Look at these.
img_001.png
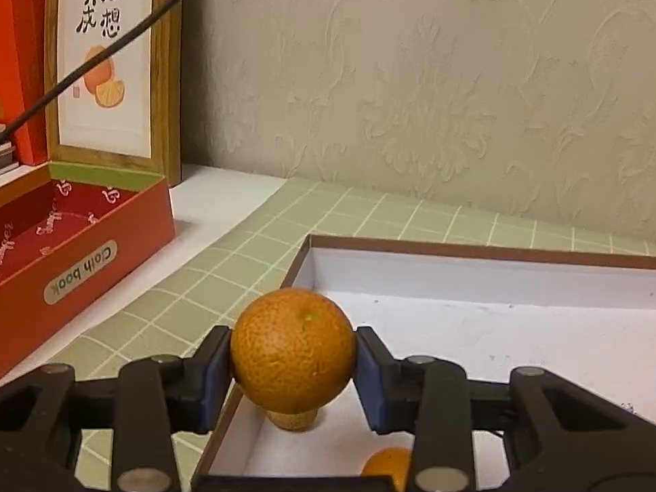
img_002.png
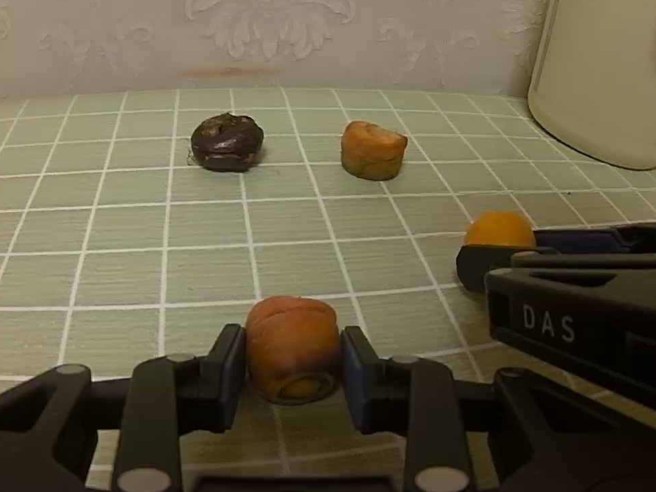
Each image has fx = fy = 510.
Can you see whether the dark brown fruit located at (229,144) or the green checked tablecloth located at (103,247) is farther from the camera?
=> dark brown fruit
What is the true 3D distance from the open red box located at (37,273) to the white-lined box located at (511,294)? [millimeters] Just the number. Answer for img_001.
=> 328
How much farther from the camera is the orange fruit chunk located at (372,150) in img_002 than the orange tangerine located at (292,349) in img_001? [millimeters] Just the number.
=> 134
